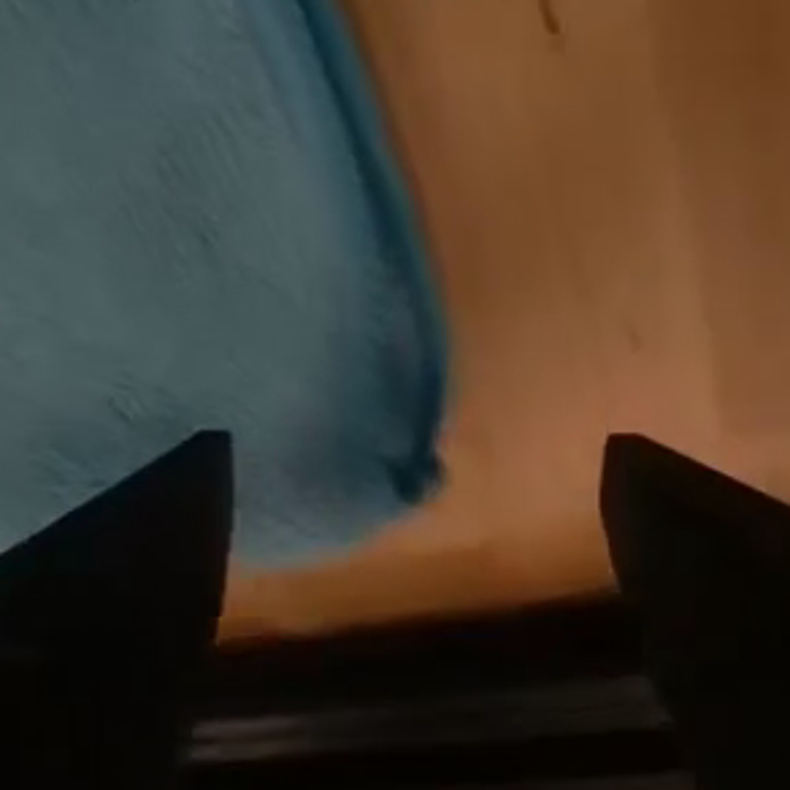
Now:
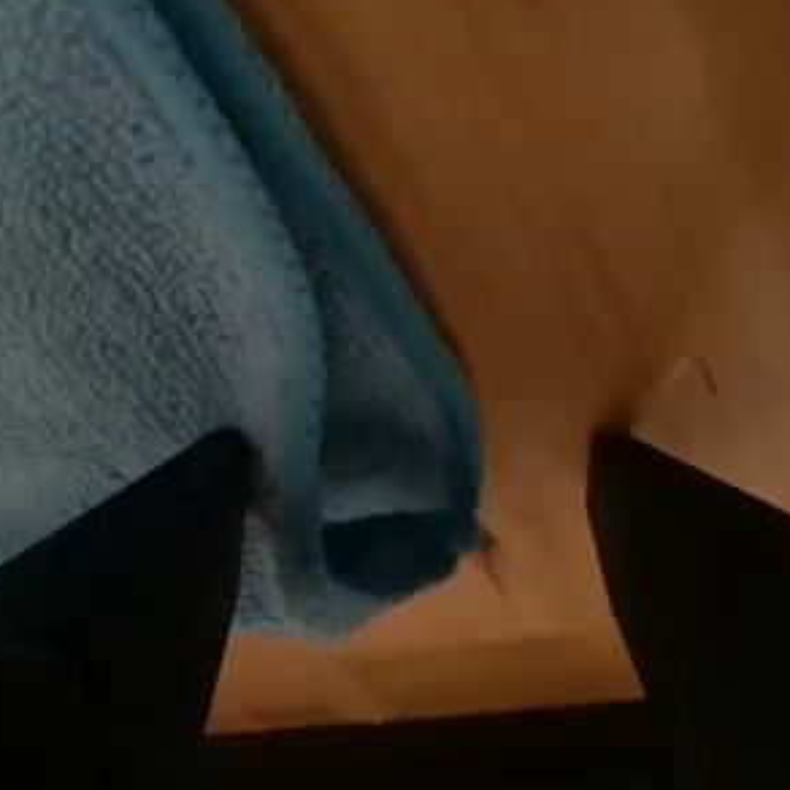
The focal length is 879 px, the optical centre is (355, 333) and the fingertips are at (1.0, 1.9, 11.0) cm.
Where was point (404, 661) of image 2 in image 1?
[336, 574]
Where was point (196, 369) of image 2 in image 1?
[254, 310]
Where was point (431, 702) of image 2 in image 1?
[355, 611]
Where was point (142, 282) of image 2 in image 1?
[224, 240]
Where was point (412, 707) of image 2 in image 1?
[337, 617]
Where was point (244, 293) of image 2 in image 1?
[313, 260]
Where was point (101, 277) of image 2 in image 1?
[190, 231]
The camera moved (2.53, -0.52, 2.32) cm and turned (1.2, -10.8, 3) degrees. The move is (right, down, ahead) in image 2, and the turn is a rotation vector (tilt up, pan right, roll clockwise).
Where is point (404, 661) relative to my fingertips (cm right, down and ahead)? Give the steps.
Same point in image 1: (336, 574)
Lens distortion: small
Without the rotation = (336, 574) rotated by (-1.2, 10.8, -3) degrees = (517, 594)
Parallax in x = 517 - 404 = 113 px
Pixels from centre = 517 - 355 = 162 px
Depth = (focal length * move right - pixels from centre * move ahead) / parallax = (879 * 2.53 - 162 * 2.32) / 113 = (2223.87 - 375.84) / 113 = 1848.03 / 113 = 16.4 cm
Right of the camera = (x - centre x) * depth / focal length = (404 - 355) * 16.4 / 879 = 0.9 cm
Down from the camera = (y - centre y) * depth / focal length = (661 - 333) * 16.4 / 879 = 6.1 cm
From the fingertips = (right, down, depth) - fingertips = (0.9, 6.1, 16.4) - (1.0, 1.9, 11.0) = (-0.1, 4.2, 5.4) cm
Would the fingertips close on that exact spot? no
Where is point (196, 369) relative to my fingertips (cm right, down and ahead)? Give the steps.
Same point in image 1: (254, 310)
Lens distortion: small
Without the rotation = (254, 310) rotated by (-1.2, 10.8, -3) degrees = (420, 329)
Parallax in x = 420 - 196 = 224 px
Pixels from centre = 420 - 355 = 65 px
Depth = (focal length * move right - pixels from centre * move ahead) / parallax = (879 * 2.53 - 65 * 2.32) / 224 = (2223.87 - 150.8) / 224 = 2073.07 / 224 = 9.3 cm
Right of the camera = (x - centre x) * depth / focal length = (196 - 355) * 9.3 / 879 = -1.7 cm
Down from the camera = (y - centre y) * depth / focal length = (369 - 333) * 9.3 / 879 = 0.4 cm
From the fingertips = (right, down, depth) - fingertips = (-1.7, 0.4, 9.3) - (1.0, 1.9, 11.0) = (-2.7, -1.5, -1.7) cm
Would the fingertips close on that exact spot? no
